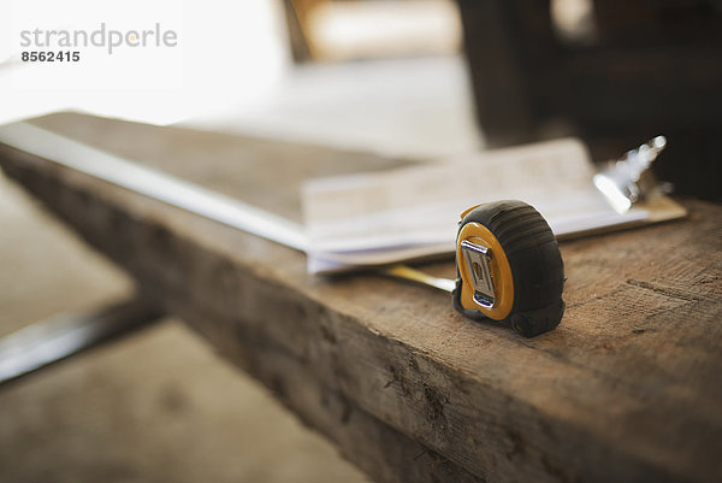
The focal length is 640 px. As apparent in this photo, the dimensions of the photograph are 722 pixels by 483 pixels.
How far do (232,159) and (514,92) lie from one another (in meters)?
1.67

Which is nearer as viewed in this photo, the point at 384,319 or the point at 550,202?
the point at 384,319

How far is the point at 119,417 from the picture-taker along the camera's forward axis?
1751 millimetres

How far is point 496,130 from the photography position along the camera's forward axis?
272 centimetres

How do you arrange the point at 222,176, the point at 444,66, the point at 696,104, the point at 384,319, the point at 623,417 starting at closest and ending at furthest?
1. the point at 623,417
2. the point at 384,319
3. the point at 222,176
4. the point at 696,104
5. the point at 444,66

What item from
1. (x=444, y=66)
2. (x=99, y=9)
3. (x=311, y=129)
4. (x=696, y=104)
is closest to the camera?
(x=99, y=9)

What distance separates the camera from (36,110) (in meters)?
1.17

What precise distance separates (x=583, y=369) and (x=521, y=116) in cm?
229

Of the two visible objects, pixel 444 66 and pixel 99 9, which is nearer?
pixel 99 9

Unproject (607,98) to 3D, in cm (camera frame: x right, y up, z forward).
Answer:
(90, 52, 234)

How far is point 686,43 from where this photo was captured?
6.91 ft

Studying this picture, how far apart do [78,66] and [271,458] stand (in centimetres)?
100

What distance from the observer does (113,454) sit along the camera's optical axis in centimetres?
159

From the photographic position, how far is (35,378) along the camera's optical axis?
6.54ft

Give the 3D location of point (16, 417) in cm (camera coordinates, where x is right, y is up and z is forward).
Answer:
(-97, -50, 180)

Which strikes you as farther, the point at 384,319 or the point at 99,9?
the point at 99,9

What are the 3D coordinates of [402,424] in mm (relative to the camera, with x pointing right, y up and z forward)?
(36, -157, 549)

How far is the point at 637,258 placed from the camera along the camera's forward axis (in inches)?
23.1

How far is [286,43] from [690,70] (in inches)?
183

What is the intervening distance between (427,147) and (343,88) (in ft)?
6.64

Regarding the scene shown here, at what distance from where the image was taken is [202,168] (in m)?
1.17

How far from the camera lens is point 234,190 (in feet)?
3.35

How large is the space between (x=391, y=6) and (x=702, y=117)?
475 centimetres
